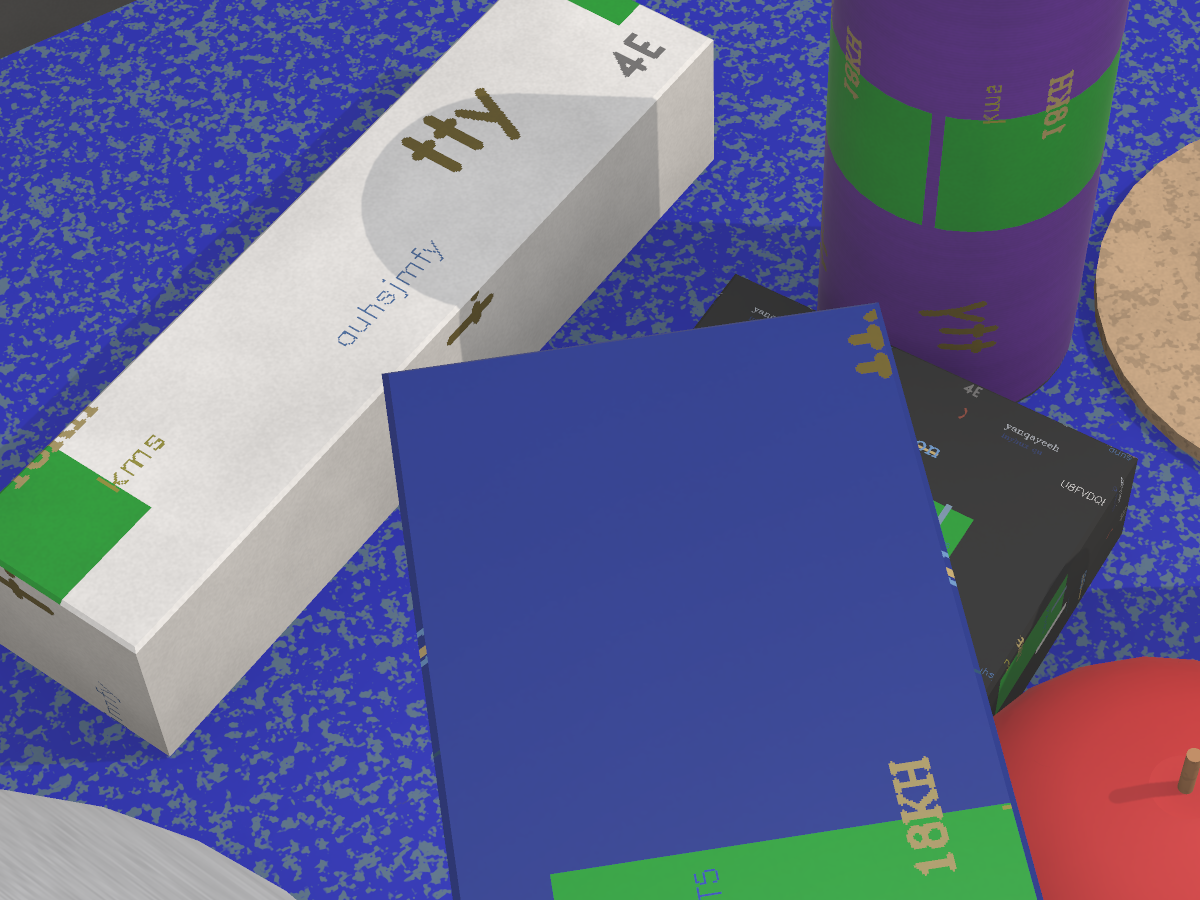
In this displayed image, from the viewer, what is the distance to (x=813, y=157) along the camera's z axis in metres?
0.601

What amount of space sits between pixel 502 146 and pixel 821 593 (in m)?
0.274

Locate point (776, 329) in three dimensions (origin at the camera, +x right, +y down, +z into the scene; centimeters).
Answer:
(2.0, -1.4, 31.6)

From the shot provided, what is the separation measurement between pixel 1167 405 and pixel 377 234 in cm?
16.3

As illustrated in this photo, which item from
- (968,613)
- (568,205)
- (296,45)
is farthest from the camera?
(296,45)

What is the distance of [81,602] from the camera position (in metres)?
0.493

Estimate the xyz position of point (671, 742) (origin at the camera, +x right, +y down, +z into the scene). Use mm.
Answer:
(7, 31, 285)

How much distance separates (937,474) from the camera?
517 millimetres

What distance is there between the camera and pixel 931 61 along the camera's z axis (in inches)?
18.61

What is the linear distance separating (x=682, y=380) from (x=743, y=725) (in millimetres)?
46

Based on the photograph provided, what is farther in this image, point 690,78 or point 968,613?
point 690,78

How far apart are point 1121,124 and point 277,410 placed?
0.679ft

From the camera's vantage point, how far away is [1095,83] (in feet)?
1.595

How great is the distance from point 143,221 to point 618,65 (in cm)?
11.2

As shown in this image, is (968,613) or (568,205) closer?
(968,613)

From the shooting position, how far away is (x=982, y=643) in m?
0.495

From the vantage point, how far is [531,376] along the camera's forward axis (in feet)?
1.029

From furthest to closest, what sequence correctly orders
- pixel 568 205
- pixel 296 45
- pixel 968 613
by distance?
1. pixel 296 45
2. pixel 568 205
3. pixel 968 613

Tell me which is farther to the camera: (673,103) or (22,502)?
(673,103)

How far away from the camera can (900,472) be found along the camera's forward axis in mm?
304

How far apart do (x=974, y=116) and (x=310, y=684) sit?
0.167m

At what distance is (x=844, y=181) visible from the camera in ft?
1.694

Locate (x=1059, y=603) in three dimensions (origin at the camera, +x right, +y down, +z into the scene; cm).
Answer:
(8.6, 2.9, 51.2)
